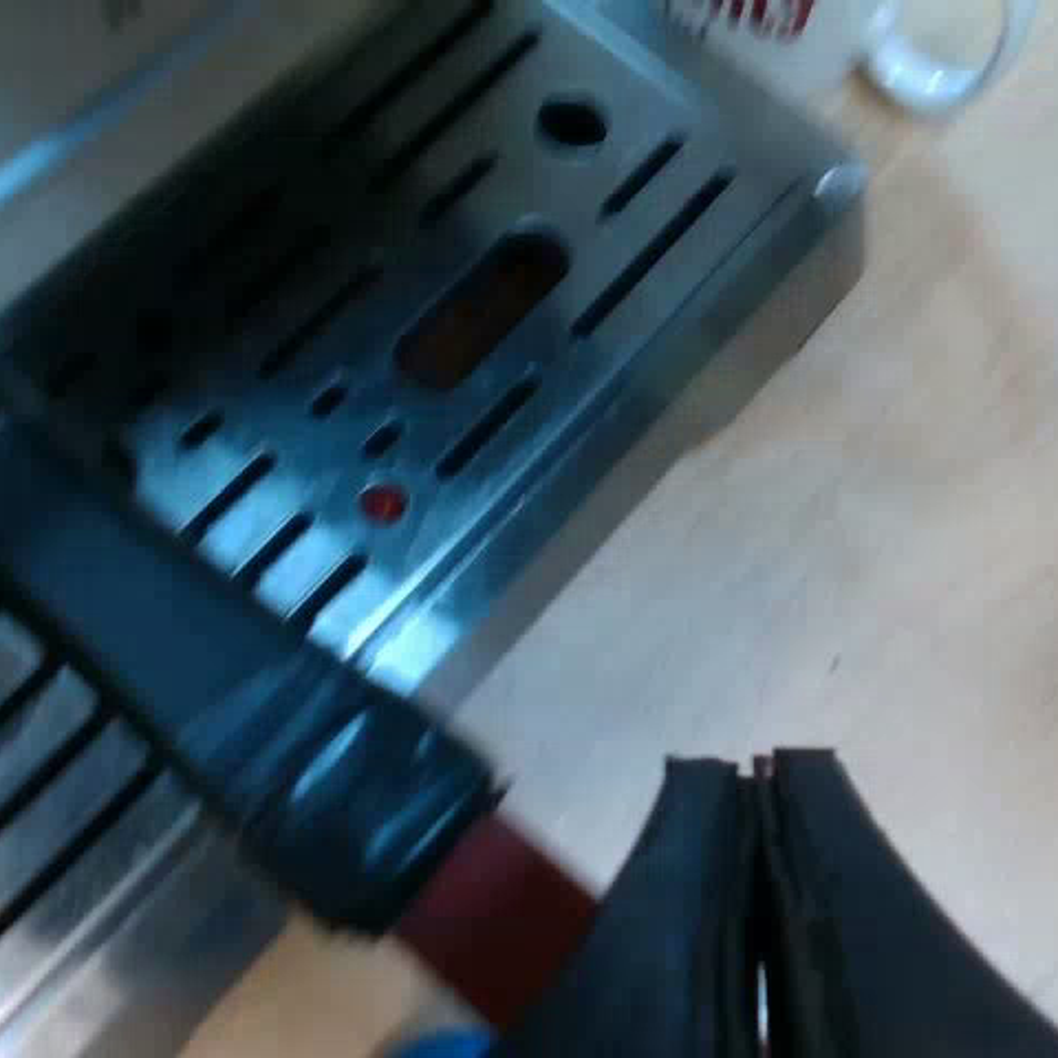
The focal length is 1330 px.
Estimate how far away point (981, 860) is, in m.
0.358
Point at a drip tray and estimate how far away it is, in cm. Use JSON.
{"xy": [380, 351], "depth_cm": 31.8}
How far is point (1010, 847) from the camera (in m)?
0.360
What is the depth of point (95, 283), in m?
0.312
